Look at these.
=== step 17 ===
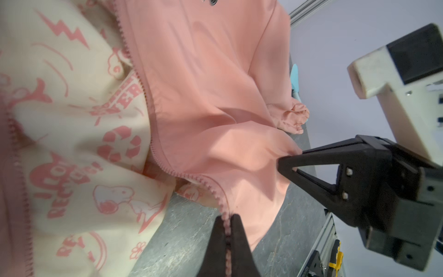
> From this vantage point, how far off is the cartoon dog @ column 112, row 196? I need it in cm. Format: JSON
{"answer_cm": 12.7}
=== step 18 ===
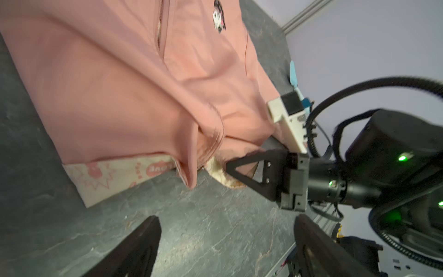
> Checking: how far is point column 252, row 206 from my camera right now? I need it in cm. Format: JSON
{"answer_cm": 30.9}
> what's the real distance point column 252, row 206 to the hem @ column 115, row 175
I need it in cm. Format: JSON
{"answer_cm": 24.5}
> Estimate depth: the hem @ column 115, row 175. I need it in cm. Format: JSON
{"answer_cm": 15.1}
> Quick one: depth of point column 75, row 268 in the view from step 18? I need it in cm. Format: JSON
{"answer_cm": 13.8}
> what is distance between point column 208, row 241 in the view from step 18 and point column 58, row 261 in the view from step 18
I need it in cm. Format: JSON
{"answer_cm": 16.0}
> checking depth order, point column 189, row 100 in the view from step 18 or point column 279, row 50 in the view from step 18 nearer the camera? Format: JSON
{"answer": "point column 189, row 100 in the view from step 18"}
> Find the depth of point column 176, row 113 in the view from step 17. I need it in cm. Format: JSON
{"answer_cm": 16.6}
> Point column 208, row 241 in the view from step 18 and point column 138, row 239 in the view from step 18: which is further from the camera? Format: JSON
{"answer": "point column 208, row 241 in the view from step 18"}
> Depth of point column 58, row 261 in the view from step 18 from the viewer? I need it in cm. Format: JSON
{"answer_cm": 13.3}
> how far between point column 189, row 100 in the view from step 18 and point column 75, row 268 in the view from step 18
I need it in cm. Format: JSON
{"answer_cm": 17.5}
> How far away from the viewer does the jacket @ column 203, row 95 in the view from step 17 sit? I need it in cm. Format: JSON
{"answer_cm": 17.8}
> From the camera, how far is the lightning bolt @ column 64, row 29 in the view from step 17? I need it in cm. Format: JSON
{"answer_cm": 10.6}
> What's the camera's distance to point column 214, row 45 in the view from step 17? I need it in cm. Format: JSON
{"answer_cm": 20.5}
